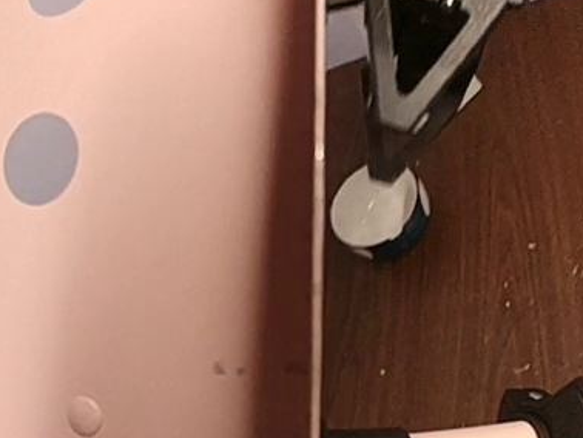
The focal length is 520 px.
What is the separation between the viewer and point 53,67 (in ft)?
0.369

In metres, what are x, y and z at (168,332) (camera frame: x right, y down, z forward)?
(-0.024, 0.022, 0.097)

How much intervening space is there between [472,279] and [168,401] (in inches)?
18.82

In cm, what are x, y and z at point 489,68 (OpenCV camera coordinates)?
(26.2, -20.6, 64.5)

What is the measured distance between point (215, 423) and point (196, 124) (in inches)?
2.35

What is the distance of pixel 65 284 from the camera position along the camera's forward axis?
10.1 cm

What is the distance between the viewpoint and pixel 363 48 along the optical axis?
0.818 metres

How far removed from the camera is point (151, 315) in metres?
0.098

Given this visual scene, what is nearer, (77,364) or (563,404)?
(77,364)

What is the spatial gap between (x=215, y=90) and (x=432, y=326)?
1.541ft

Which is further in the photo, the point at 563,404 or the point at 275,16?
the point at 563,404

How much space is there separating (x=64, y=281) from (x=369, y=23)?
0.172 m

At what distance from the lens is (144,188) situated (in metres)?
0.103

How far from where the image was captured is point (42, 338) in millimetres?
99

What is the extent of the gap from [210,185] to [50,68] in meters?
0.052

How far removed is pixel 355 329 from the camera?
0.582 m

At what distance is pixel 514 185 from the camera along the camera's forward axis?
540 mm

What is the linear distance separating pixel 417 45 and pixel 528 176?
0.367 meters

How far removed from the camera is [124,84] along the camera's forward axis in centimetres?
10.8

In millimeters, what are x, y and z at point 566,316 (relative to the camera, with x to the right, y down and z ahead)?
(260, 88, 437)

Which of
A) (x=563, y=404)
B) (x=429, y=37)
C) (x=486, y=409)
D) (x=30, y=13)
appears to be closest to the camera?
(x=30, y=13)

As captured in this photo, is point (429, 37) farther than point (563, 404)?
Yes

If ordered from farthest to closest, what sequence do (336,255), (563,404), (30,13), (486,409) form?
(336,255) → (486,409) → (563,404) → (30,13)
